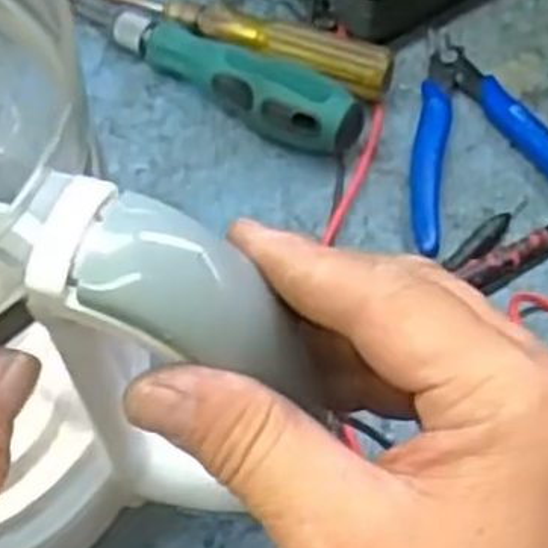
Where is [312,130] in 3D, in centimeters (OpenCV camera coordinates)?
(1.6, -5.8, 45.3)

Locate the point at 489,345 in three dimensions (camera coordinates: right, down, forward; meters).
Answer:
(0.048, 0.016, 0.241)

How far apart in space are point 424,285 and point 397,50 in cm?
27.9

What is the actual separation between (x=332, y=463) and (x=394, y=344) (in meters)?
0.03

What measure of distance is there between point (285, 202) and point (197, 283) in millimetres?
197

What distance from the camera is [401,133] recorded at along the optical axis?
482 millimetres

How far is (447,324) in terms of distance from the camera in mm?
245

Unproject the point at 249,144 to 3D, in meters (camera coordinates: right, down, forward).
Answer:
(-0.010, -0.055, 0.478)

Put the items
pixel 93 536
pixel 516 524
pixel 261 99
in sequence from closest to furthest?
1. pixel 516 524
2. pixel 93 536
3. pixel 261 99

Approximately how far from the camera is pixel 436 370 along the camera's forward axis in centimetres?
24.1

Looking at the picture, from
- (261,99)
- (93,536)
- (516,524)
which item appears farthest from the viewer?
(261,99)

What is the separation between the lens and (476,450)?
0.766 ft

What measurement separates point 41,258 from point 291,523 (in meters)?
0.08

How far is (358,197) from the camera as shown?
1.526ft

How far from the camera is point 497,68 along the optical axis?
498 mm

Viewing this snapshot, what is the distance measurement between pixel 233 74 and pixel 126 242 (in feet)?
0.69

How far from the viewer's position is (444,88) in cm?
48.7

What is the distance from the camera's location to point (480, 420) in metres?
0.23

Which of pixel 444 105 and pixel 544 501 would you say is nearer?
pixel 544 501

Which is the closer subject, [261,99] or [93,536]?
[93,536]

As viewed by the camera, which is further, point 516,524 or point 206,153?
point 206,153

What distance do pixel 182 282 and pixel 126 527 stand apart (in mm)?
148

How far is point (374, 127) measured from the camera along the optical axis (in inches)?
18.73
